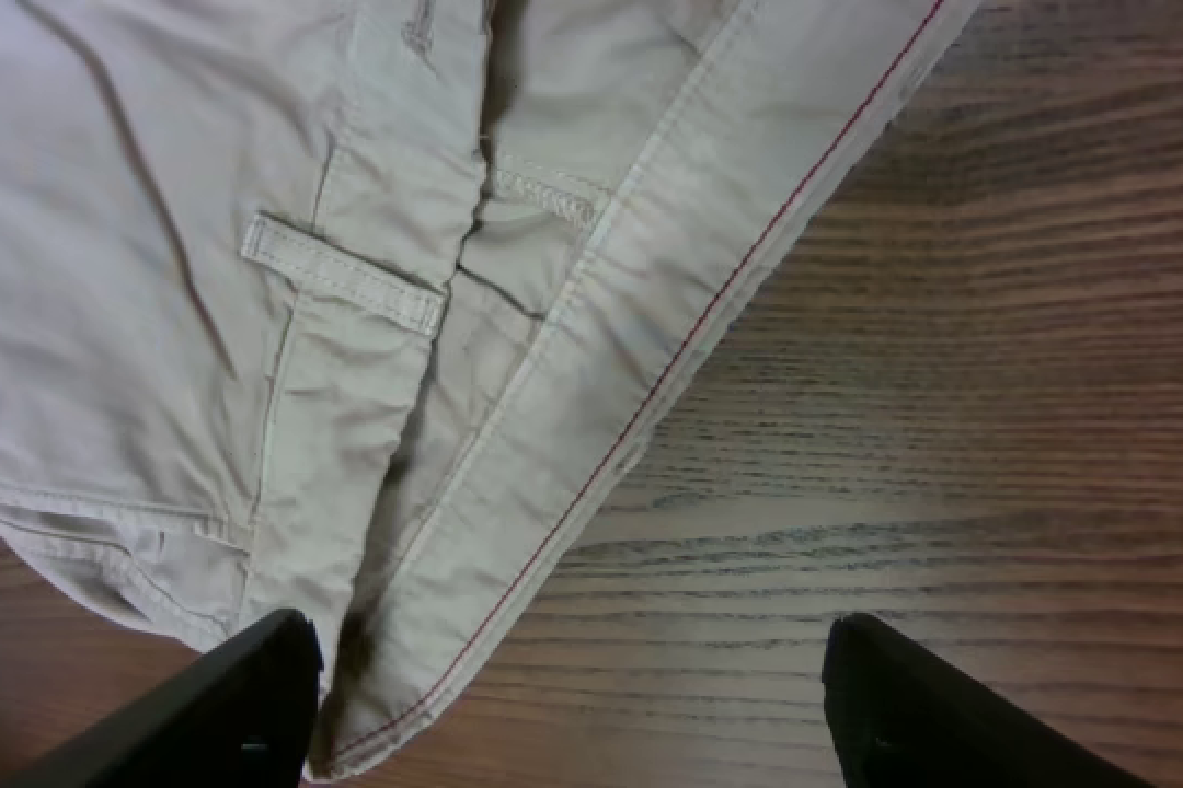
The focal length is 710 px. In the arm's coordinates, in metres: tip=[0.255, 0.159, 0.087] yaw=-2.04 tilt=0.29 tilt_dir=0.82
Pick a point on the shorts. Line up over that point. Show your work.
Shorts: pixel (141, 263)
Where the gripper would land: (677, 401)
Gap right in the picture ~ -0.171 m
Gap up in the picture ~ 0.027 m
Picture right, in the arm's axes = (cos(yaw), sin(yaw)) = (cos(-2.04), sin(-2.04)) = (-0.452, -0.892)
Picture up, in the arm's axes = (-sin(yaw), cos(yaw)) = (0.892, -0.452)
Move = gap right * picture right + gap up * picture up = -0.171 * (-0.452, -0.892) + 0.027 * (0.892, -0.452) = (0.101, 0.140) m
Goal = tip + move = (0.255, 0.159) + (0.101, 0.140) = (0.356, 0.299) m
Length of the move = sqrt(0.101**2 + 0.140**2) = 0.173 m
Lined up before the move (within 0.02 m)? 0.173 >= 0.02, so no
